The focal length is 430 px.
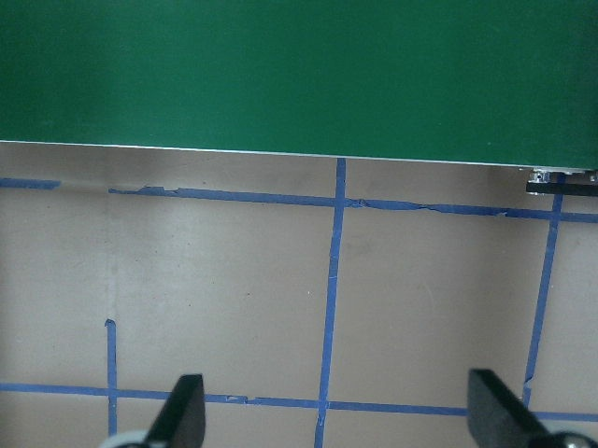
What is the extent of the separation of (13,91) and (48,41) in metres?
0.05

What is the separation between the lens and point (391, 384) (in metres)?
0.51

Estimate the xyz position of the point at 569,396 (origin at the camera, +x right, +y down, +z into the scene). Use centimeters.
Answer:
(31.7, 20.4, 51.0)

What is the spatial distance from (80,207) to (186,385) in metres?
0.40

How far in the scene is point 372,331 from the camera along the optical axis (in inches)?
19.52

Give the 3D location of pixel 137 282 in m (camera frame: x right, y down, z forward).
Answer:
(-0.183, 0.065, 0.487)

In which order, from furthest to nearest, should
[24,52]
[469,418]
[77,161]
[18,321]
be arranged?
[18,321]
[77,161]
[24,52]
[469,418]

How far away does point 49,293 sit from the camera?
19.24 inches

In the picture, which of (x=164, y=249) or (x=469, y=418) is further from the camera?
(x=164, y=249)

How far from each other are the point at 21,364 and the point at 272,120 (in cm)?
41.1

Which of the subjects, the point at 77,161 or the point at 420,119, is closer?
the point at 420,119

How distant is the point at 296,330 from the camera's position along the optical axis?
496 mm

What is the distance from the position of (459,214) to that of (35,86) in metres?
0.43

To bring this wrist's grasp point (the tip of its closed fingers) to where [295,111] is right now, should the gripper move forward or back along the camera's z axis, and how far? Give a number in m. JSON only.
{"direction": "forward", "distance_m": 0.224}

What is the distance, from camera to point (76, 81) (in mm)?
381

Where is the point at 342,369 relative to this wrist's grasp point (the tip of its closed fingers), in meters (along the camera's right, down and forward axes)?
(0.036, 0.111, 0.343)

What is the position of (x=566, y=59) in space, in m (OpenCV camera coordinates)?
(0.234, -0.145, 0.380)

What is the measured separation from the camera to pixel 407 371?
50.4 centimetres

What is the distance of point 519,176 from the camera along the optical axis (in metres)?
0.47

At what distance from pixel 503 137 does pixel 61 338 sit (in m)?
0.51

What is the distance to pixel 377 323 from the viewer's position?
1.621 feet

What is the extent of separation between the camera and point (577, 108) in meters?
0.38

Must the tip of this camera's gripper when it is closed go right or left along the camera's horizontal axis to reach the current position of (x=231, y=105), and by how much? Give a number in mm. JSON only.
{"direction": "left", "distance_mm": 73}

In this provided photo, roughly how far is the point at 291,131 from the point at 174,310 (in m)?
0.25

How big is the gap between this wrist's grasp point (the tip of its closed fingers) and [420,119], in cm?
28.6

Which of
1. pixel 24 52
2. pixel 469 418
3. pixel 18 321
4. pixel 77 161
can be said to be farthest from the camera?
pixel 18 321

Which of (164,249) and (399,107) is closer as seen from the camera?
(399,107)
